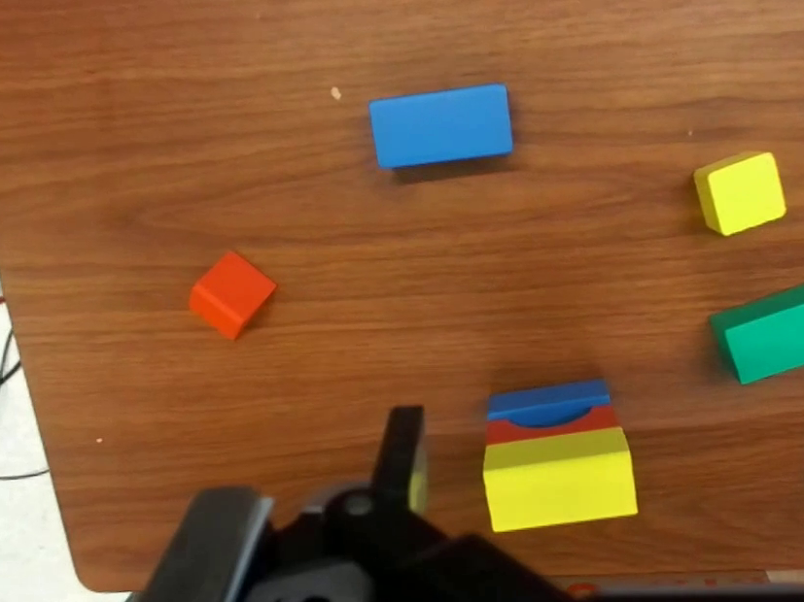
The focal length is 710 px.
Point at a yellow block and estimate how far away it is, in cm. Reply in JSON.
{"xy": [559, 479], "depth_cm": 28.4}
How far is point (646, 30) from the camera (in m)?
0.319
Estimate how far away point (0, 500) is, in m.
1.302
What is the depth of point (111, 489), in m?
0.402
